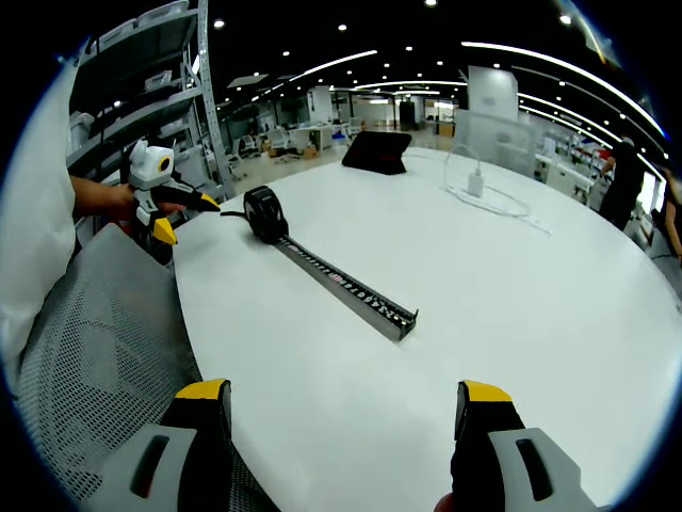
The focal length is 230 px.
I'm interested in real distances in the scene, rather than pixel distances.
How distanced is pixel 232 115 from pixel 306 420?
651.7cm

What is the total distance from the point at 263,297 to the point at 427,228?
24.4 centimetres

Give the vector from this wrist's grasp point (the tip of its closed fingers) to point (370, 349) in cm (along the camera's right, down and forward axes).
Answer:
(1.7, 0.4, 5.5)

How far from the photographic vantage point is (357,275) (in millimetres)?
250

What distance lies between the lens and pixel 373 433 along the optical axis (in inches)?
4.94

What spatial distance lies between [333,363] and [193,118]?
1.77 metres

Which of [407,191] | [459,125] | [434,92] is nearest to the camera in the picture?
[407,191]

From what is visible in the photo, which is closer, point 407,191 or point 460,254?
point 460,254

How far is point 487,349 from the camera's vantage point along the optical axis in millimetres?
162

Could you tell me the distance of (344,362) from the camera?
0.569ft

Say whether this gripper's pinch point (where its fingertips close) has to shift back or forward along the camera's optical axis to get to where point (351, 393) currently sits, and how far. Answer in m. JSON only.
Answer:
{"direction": "forward", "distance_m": 0.026}

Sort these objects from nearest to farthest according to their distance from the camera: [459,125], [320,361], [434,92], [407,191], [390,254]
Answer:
[320,361], [390,254], [407,191], [459,125], [434,92]

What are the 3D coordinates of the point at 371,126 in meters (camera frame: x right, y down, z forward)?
(0.674, -3.683, 4.876)

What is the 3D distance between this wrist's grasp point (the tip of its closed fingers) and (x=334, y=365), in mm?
51

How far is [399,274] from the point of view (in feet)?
0.81

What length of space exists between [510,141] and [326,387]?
124.9 cm

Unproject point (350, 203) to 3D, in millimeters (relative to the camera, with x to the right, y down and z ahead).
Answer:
(9, -125, 405)

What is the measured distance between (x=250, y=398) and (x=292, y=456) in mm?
59

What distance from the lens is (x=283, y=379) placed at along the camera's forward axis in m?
0.16

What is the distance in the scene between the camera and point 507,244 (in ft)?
0.89

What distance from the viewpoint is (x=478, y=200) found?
39.2 centimetres

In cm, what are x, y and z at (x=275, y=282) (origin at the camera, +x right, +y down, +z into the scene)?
(-8.1, 1.3, 25.6)

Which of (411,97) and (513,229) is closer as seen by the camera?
(513,229)

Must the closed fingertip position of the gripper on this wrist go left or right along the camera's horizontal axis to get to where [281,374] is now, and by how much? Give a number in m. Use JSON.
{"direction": "left", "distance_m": 0.056}

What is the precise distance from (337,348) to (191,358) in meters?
0.18

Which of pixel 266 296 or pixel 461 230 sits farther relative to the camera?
pixel 461 230

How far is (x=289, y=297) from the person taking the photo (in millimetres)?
236
